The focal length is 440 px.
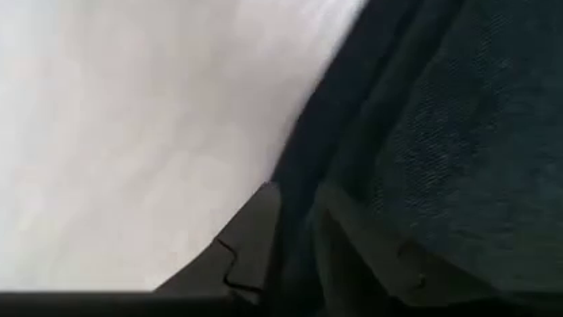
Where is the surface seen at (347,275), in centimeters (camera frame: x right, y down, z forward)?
(1.2, 2.1, 8.0)

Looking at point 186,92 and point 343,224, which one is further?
point 186,92

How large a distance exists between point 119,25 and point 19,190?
83mm

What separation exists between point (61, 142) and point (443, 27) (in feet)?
0.499

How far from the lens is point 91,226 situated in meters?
0.181

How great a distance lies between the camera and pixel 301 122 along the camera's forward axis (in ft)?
0.544

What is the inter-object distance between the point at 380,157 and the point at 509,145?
0.047 meters

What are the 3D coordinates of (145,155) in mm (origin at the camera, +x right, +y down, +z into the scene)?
(-54, -1, 172)

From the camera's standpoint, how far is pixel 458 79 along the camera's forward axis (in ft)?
0.526

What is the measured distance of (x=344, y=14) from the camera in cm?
15.4

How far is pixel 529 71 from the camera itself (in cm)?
15.9

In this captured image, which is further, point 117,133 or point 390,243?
point 117,133

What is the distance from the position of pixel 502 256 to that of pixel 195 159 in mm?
127

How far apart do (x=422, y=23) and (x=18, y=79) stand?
0.508 feet

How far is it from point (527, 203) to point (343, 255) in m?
0.123

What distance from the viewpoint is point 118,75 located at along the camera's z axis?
164 millimetres

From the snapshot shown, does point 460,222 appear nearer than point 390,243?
No

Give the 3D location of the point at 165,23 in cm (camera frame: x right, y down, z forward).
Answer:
(-4.3, -5.0, 15.8)

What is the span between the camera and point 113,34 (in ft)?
0.523

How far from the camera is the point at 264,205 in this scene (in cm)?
9.0

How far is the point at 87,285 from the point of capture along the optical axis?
190 millimetres
